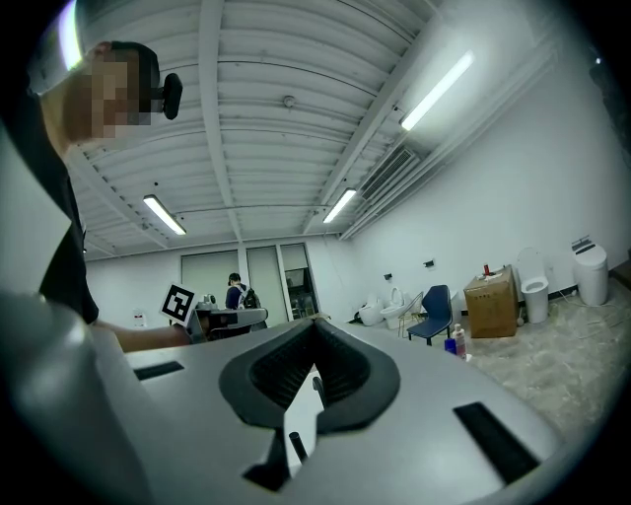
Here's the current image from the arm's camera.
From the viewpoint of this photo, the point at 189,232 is 2.72 m away.
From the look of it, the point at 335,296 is 3.86 m from the camera.
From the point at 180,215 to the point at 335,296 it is 3.93 m.
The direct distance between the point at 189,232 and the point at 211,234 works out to 0.51 m.
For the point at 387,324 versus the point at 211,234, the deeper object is the point at 211,234.
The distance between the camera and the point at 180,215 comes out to 2.13 m.
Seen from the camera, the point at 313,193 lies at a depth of 2.72 m.
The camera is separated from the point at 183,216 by 2.20 m.
